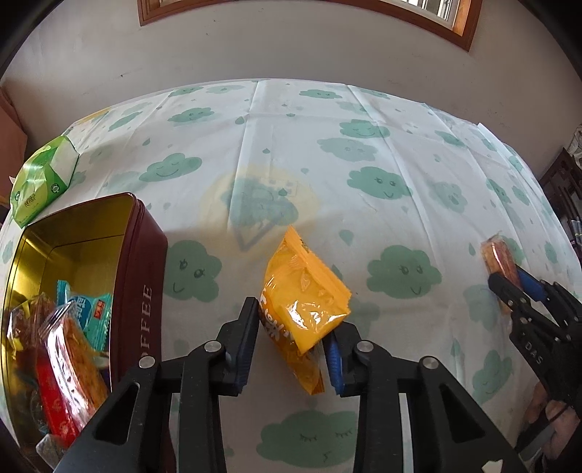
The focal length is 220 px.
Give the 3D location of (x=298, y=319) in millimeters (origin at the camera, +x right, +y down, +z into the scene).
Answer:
(3, 28, 84)

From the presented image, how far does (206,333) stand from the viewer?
12.6cm

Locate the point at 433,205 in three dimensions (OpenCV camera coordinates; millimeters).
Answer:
(145, -42, 189)

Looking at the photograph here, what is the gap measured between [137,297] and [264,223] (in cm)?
10.4

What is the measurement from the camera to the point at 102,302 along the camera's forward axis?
116mm

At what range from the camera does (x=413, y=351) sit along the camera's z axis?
0.12 m

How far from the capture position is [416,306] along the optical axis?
0.14 metres

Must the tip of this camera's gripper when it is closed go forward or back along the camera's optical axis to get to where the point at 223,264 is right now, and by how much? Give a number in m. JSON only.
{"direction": "forward", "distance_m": 0.019}

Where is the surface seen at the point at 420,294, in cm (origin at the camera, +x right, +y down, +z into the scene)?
(9.7, 3.5, 14.4)

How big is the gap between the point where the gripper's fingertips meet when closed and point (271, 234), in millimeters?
56

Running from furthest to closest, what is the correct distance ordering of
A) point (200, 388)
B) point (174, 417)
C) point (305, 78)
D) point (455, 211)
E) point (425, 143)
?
point (305, 78), point (425, 143), point (455, 211), point (174, 417), point (200, 388)

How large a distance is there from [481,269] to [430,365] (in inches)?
6.57

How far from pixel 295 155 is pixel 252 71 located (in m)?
0.91

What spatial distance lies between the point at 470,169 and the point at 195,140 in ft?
1.23

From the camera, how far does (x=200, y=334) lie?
0.411 feet

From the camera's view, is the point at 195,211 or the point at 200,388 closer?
the point at 200,388

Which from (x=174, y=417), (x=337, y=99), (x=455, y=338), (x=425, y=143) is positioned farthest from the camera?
(x=337, y=99)

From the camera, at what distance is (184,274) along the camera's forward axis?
0.473 ft

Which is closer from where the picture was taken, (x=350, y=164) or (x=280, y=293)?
(x=280, y=293)

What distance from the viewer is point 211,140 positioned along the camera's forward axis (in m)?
0.22

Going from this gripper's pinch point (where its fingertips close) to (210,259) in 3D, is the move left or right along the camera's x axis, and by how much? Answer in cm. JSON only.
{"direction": "left", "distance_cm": 5.5}

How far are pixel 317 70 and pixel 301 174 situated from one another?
0.92 m

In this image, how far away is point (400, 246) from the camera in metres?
0.16

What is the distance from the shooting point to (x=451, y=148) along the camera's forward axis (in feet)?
0.83

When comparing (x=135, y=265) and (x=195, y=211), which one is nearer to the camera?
(x=135, y=265)

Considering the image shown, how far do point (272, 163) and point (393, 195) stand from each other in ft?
0.39

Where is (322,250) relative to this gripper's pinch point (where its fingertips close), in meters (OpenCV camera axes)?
(0.024, -0.033, 0.028)
